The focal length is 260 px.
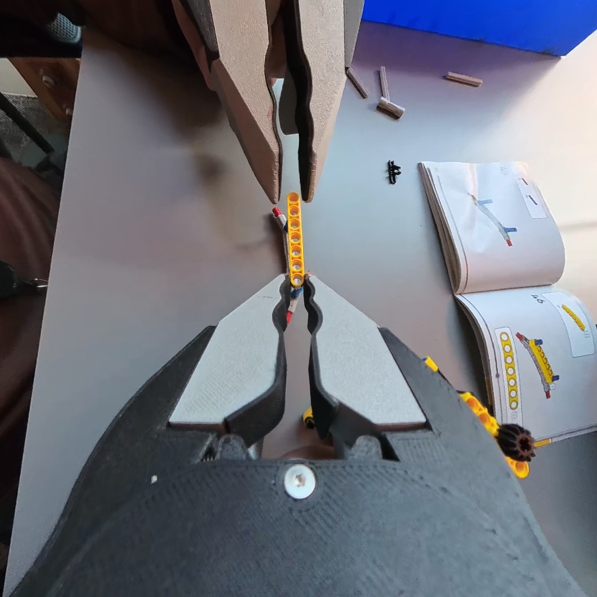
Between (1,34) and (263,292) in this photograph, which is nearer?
(263,292)

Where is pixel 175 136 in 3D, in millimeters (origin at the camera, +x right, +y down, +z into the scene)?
(-91, -119, 194)

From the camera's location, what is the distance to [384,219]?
212 mm

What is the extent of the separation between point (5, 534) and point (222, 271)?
0.333 meters

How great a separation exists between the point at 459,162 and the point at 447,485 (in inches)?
10.49

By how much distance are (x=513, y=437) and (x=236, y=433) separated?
10.7 cm

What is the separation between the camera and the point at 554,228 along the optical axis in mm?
221

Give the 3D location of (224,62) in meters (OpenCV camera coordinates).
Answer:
(-0.032, -0.103, 0.114)

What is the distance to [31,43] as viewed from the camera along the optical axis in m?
0.250

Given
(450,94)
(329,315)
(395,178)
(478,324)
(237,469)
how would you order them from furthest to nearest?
1. (450,94)
2. (395,178)
3. (478,324)
4. (329,315)
5. (237,469)

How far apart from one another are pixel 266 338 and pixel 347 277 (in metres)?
0.119

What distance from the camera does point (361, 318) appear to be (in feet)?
0.331

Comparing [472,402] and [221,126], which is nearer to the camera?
[472,402]

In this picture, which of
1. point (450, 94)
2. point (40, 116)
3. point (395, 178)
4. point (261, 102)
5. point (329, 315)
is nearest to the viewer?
point (329, 315)

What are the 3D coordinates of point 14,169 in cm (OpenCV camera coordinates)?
(-24.3, -11.0, 22.4)

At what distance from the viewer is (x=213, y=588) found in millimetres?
38

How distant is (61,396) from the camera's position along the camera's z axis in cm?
14.4

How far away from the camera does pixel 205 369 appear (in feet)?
0.255

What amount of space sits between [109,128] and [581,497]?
43.0cm

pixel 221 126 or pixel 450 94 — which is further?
pixel 450 94

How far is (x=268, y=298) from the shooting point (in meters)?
0.111

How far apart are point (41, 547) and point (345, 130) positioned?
330 millimetres

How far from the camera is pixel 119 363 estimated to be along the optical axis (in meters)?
0.153
